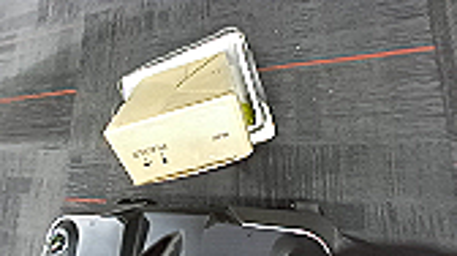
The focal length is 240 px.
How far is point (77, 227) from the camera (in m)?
0.56
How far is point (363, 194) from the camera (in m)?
0.61
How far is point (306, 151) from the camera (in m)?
0.67
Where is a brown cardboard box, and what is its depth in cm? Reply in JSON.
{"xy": [178, 134], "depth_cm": 45.2}
